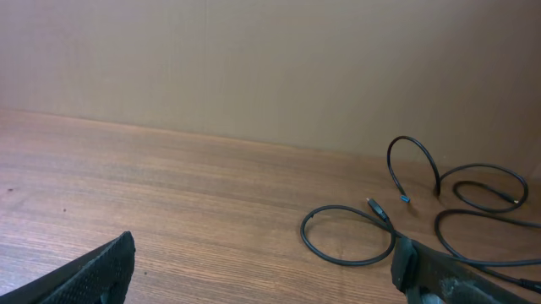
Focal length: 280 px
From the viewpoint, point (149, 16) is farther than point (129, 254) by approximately 18.4 inches.
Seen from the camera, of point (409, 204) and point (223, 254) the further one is point (409, 204).
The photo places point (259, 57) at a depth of 22.3 inches.
